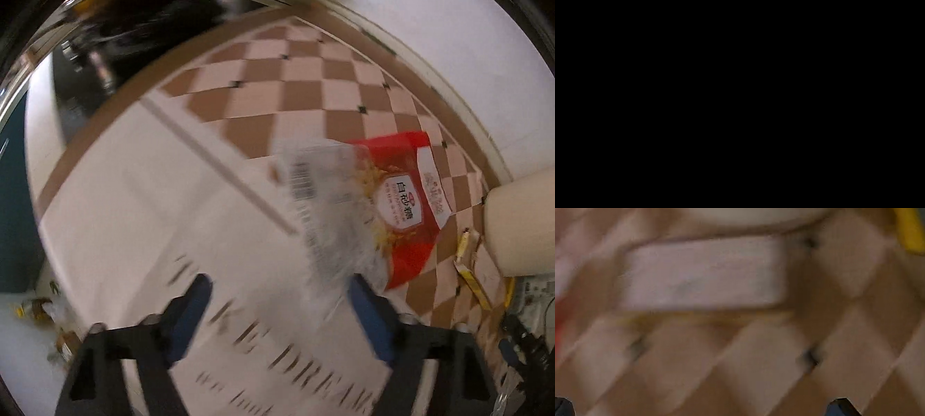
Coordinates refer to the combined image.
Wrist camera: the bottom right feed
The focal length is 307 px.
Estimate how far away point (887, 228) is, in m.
0.190
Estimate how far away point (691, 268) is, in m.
0.199
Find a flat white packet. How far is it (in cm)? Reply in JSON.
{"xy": [702, 276], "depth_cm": 19.5}
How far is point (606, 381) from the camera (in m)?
0.216
